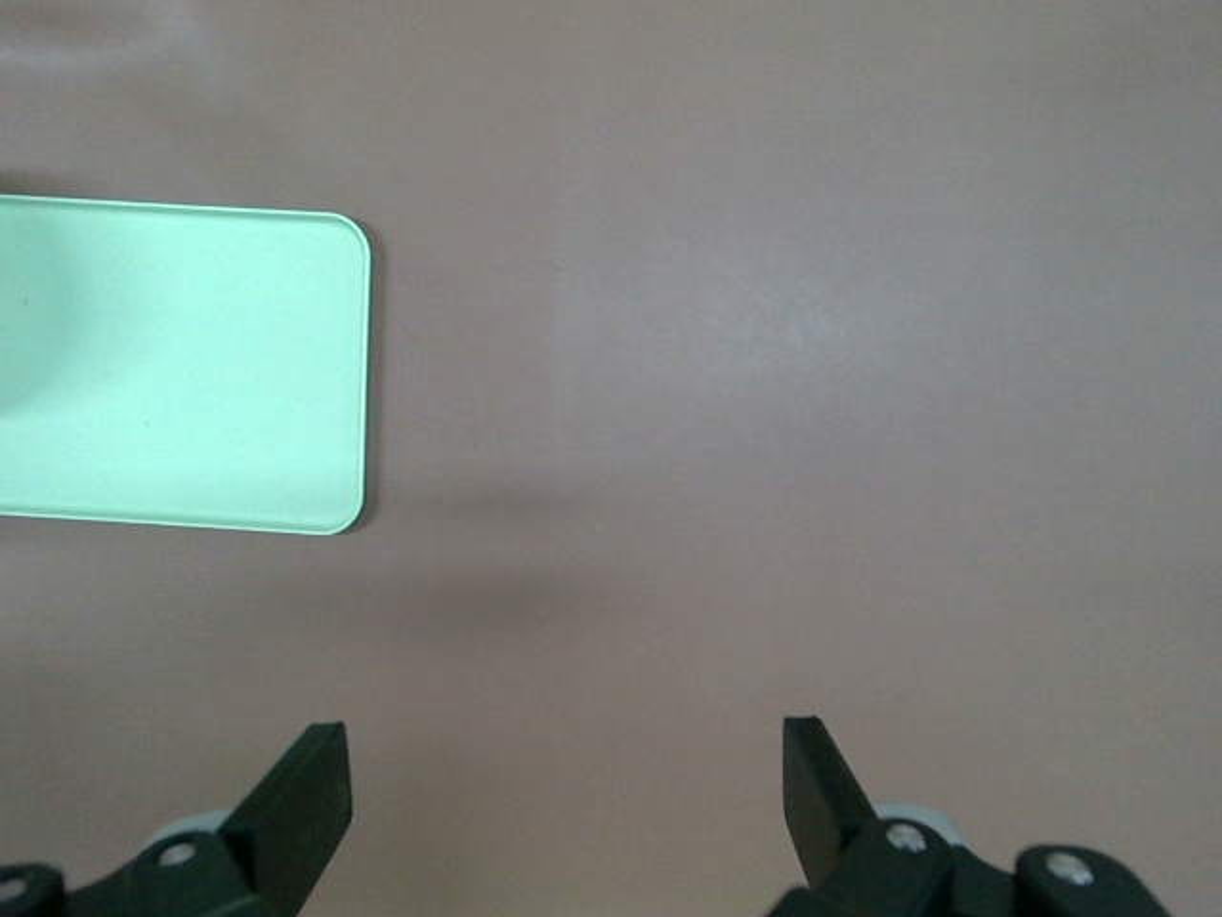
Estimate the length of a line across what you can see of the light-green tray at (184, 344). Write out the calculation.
Actual span: about 26.6 cm
Opposite edges: (172, 524), (189, 207)
Span in pixels = sqrt((189 - 172)^2 + (524 - 207)^2) = 317 px
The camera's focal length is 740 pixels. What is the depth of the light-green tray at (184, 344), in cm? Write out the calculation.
Distance from the camera = focal length * actual span / span in pixels = 740 * 26.6 / 317 = 62.1 cm
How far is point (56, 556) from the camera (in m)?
0.637
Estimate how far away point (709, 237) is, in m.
0.599
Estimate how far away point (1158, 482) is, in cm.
60.7
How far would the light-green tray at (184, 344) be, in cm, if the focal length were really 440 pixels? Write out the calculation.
Distance from the camera = focal length * actual span / span in pixels = 440 * 26.6 / 317 = 36.9 cm
